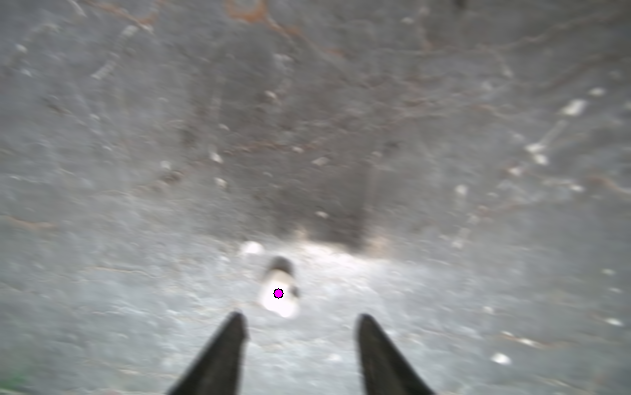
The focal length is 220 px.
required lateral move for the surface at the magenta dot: left
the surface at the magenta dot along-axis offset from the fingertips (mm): 27
